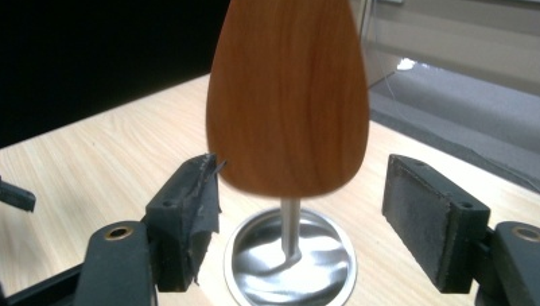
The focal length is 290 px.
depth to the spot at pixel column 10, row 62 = 62.3 centimeters
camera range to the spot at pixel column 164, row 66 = 88.6 centimeters
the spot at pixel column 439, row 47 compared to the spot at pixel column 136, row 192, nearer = the spot at pixel column 136, row 192
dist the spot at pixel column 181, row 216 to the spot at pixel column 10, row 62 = 79.5 centimeters
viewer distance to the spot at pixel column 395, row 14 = 164.7 centimeters
